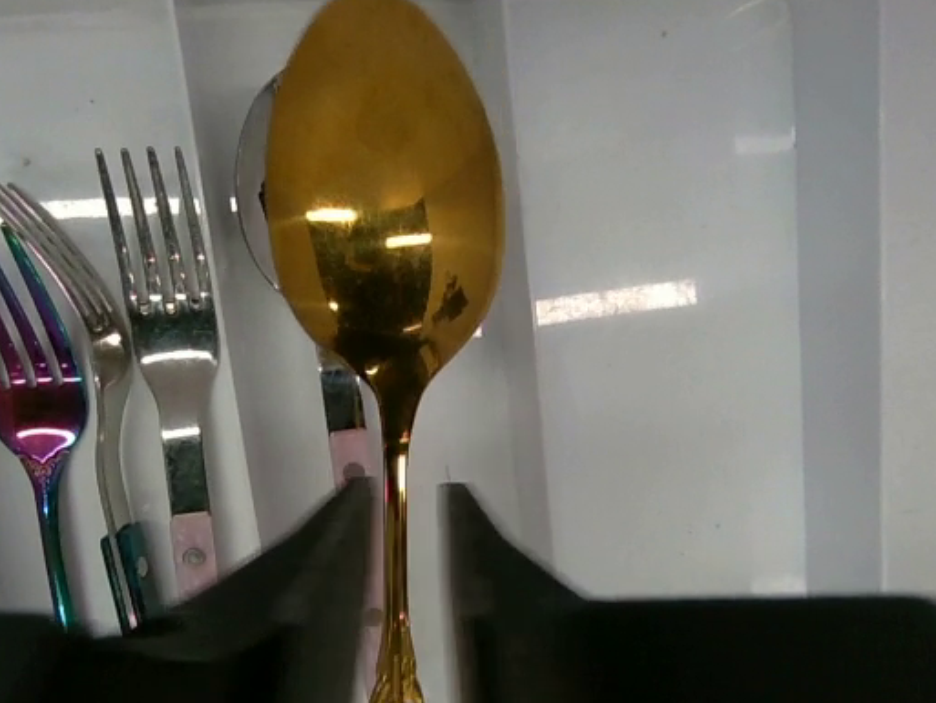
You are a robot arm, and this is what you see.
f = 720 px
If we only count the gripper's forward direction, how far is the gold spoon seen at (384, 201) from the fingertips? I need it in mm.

30

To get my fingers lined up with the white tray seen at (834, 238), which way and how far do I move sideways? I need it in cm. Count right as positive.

13.5

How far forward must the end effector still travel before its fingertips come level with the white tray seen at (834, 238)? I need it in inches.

4.3

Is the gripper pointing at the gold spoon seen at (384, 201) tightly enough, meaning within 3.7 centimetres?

No

